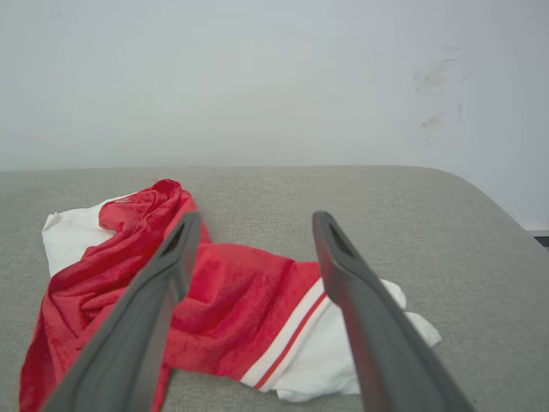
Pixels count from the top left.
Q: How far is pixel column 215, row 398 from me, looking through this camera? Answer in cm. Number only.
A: 19.1
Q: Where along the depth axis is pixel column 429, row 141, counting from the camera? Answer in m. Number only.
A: 0.650
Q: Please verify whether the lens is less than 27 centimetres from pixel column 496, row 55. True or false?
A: False
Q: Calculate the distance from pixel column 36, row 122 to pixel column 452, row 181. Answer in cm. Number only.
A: 88.0
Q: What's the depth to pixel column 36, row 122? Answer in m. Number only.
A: 0.607
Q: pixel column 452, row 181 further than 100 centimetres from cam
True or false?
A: False
